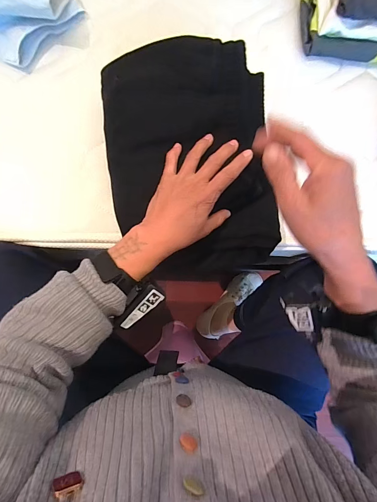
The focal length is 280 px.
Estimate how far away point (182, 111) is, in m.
0.38
